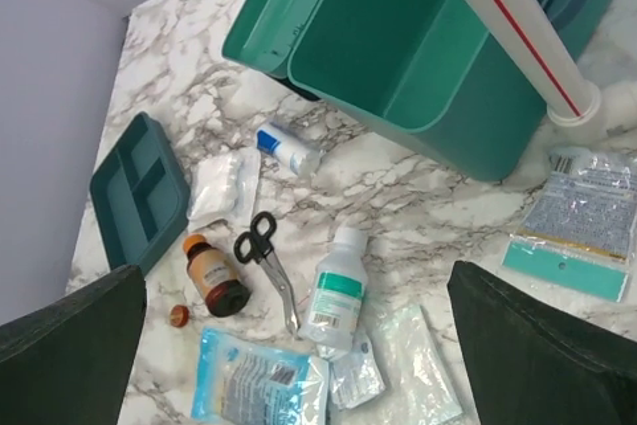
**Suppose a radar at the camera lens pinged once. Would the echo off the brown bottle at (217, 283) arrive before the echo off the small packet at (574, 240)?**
no

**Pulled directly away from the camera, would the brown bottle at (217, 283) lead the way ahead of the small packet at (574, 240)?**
yes

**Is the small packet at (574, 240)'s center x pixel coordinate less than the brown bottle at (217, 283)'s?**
no

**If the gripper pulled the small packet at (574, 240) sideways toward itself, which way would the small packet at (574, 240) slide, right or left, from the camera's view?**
left

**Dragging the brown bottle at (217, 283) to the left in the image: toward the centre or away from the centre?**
away from the centre

